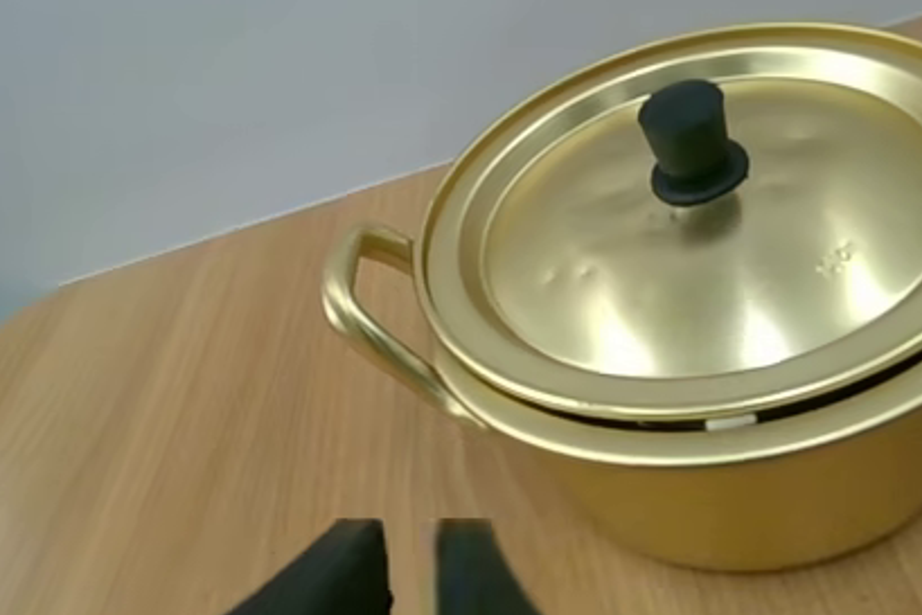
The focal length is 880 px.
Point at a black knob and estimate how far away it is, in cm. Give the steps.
Pixel: (684, 118)
Edges: (670, 84), (709, 199)
Size in the image = sqrt((709 - 670)^2 + (199 - 84)^2) = 121 px
True size ≈ 3.2 cm
Distance = focal length * true size / size in the image = 880 * 3.2 / 121 = 23.3 cm
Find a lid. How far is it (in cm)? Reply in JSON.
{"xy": [724, 224], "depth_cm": 22.6}
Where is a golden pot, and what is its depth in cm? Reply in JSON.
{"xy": [740, 354], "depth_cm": 19.7}
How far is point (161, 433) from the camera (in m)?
0.373
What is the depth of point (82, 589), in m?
0.312
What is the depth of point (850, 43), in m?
0.269
